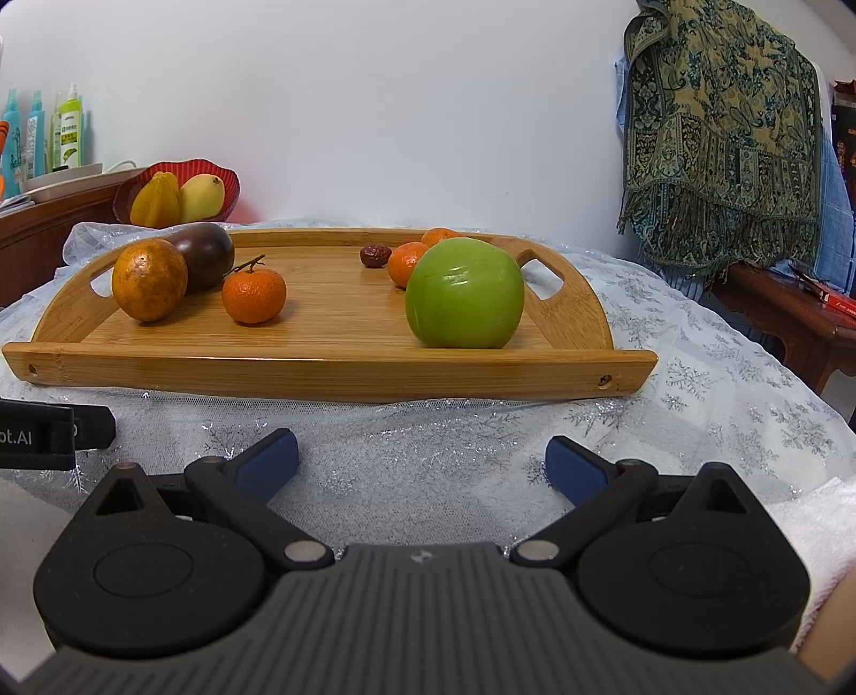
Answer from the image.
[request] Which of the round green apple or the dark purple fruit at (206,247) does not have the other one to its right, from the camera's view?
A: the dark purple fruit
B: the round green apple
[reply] B
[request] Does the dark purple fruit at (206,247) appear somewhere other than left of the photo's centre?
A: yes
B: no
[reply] B
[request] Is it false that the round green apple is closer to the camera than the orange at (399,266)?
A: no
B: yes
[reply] A
